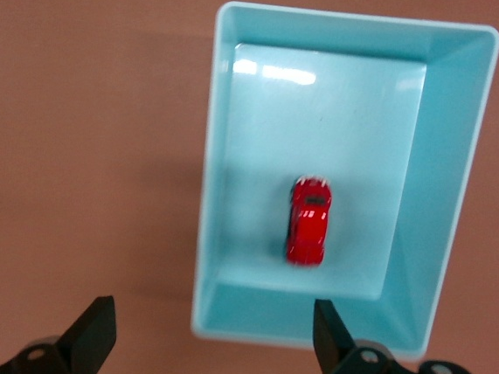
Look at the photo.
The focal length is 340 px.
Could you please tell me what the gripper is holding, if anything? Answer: The gripper isn't holding anything; its jaws are open and empty.
i need the depth for the car at (308, 219) Answer: 36.6 cm
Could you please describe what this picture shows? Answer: A red toy car sits inside a light blue rectangular tray on a brown surface, with the two black jaws of a gripper visible at the bottom edge.
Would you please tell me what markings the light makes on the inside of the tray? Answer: There are bright white glare spots where light reflects off its shiny surface.
